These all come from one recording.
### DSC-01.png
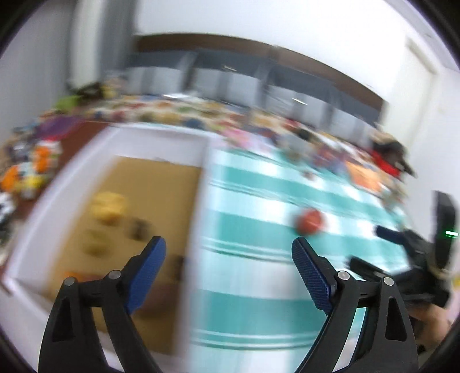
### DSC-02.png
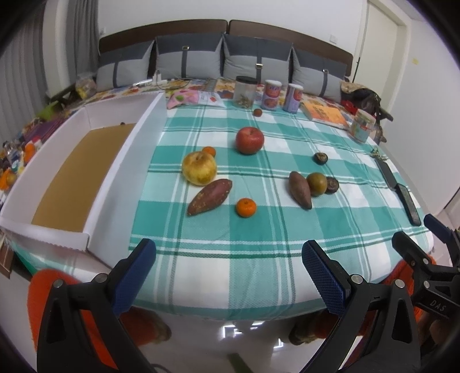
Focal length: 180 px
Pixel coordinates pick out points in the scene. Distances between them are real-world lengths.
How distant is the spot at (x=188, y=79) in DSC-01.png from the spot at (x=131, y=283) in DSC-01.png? Just about 59.0 inches.
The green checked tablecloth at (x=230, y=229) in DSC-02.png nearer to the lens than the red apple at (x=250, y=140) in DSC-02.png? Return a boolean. True
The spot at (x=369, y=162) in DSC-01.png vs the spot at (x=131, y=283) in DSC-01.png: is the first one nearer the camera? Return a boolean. False
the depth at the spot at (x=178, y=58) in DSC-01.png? Estimated at 43.7 inches.
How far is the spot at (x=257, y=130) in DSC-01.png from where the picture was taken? 37.7 inches, roughly.
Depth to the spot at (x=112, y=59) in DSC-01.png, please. About 41.1 inches from the camera.
